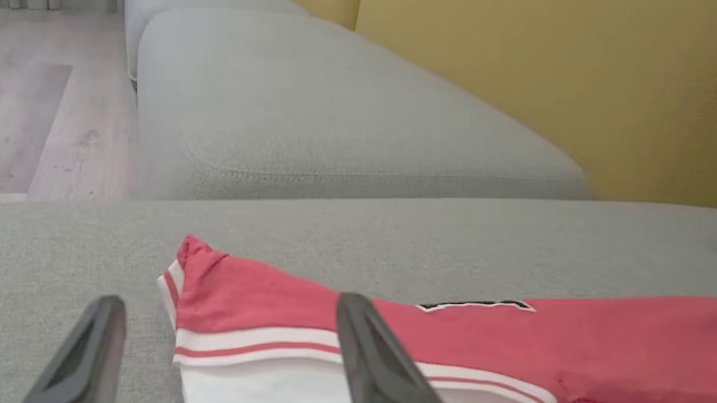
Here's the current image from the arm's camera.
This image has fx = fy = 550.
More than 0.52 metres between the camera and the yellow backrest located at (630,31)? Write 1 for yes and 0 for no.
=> 1
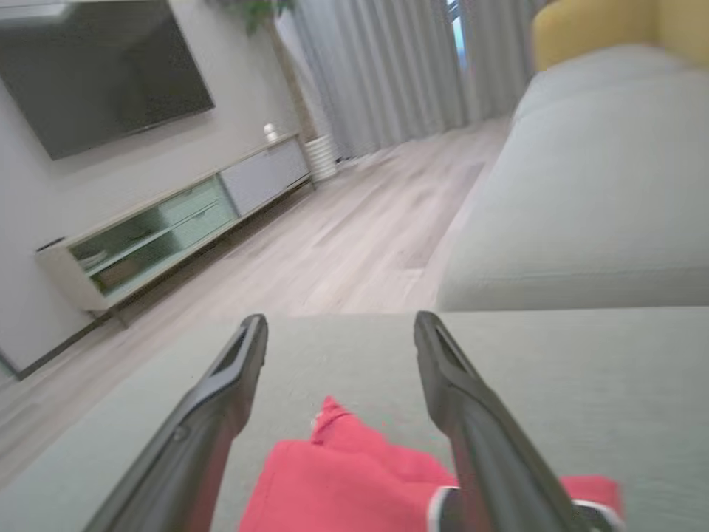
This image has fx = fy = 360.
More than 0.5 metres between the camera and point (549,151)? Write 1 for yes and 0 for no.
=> 1
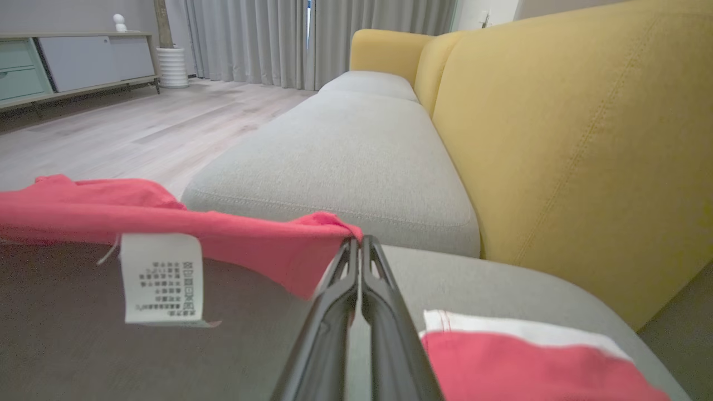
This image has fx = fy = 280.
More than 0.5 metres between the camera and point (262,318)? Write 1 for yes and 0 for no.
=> 0
